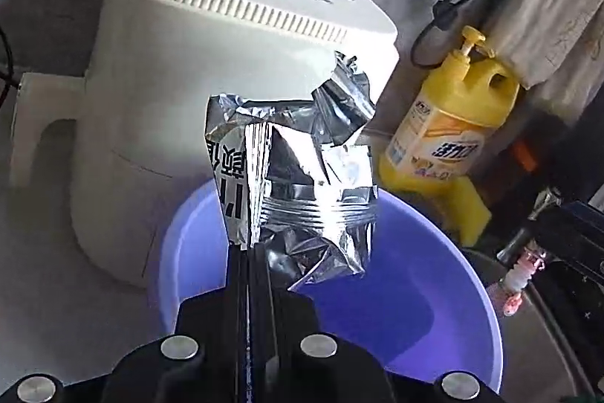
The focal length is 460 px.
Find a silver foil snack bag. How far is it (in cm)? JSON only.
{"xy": [293, 181], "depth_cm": 14.6}
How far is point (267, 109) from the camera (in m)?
0.15
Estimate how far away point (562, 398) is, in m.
0.40
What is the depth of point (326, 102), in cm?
16.0
